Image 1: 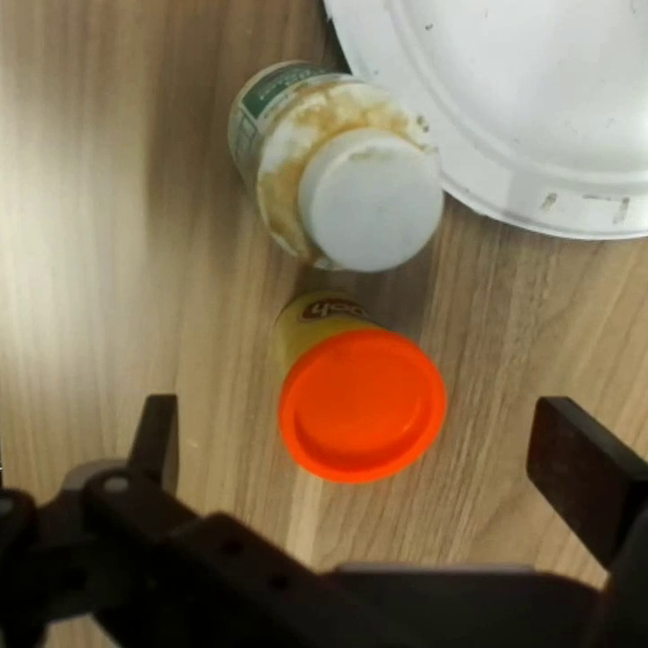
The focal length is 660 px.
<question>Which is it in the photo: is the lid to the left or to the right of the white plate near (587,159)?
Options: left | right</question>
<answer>left</answer>
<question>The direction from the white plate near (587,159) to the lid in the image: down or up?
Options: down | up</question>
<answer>down</answer>
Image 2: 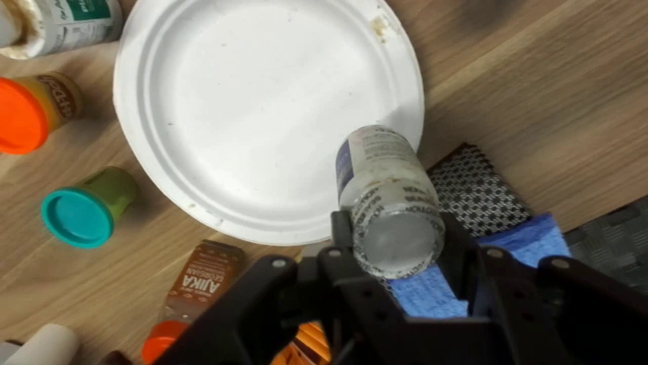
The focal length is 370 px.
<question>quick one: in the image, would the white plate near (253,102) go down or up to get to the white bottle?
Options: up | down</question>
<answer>down</answer>
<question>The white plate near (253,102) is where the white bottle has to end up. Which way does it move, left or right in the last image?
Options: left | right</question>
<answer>left</answer>
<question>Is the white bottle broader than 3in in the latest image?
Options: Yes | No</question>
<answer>No</answer>
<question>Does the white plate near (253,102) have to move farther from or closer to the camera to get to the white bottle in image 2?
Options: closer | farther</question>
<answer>closer</answer>
